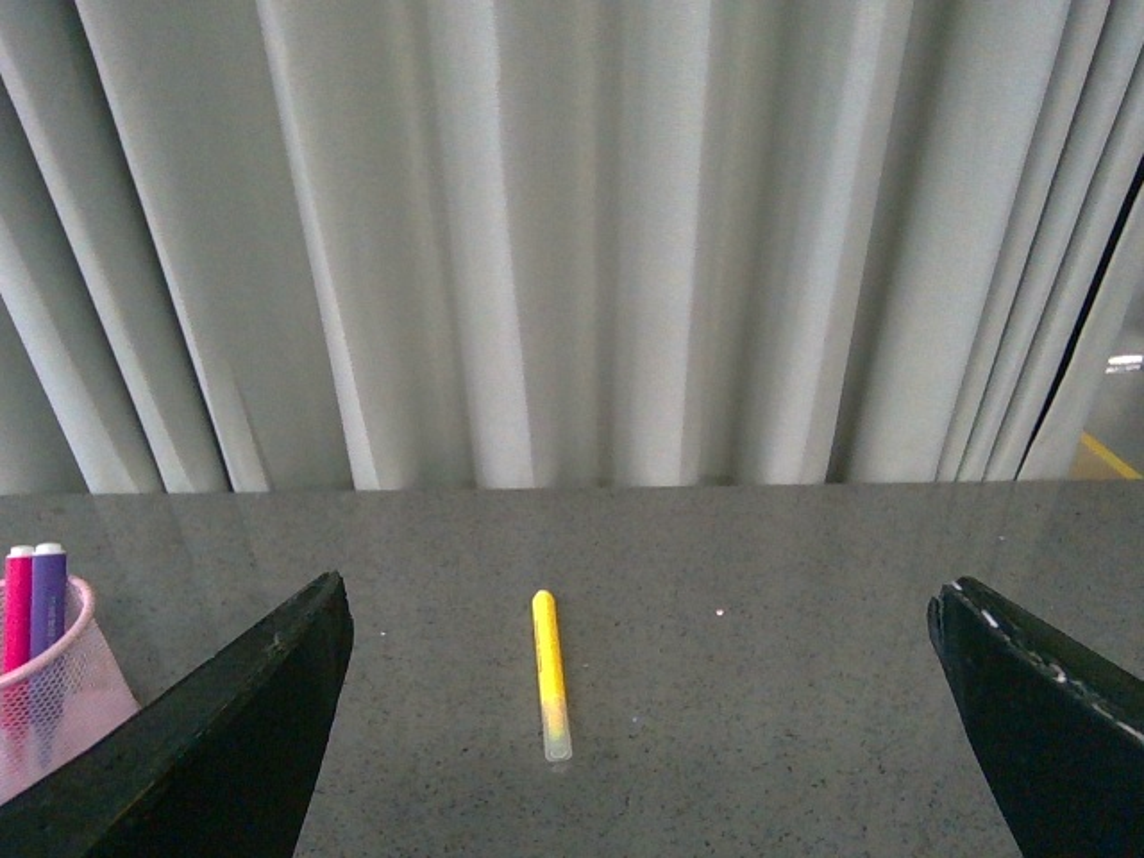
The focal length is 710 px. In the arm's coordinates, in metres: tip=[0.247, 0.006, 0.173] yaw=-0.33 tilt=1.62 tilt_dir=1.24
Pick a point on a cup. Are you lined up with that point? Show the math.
Cup: at (54, 699)
Going straight down, the gripper lands: below the picture
Gap right in the picture ≈ -0.279 m
Gap up in the picture ≈ 0.181 m
Picture right, in the arm's axes = (cos(yaw), sin(yaw)) = (cos(-0.33), sin(-0.33)) = (0.946, -0.324)
Picture up, in the arm's axes = (-sin(yaw), cos(yaw)) = (0.324, 0.946)
Move = gap right · picture right + gap up · picture up = -0.279 · (0.946, -0.324) + 0.181 · (0.324, 0.946) = (-0.205, 0.262) m
Goal = tip + move = (0.247, 0.006) + (-0.205, 0.262) = (0.042, 0.268) m
Length of the move = √((-0.205)² + 0.262²) = 0.333 m
Lined up (within 0.02 m)? 0.333 ≥ 0.02, so no
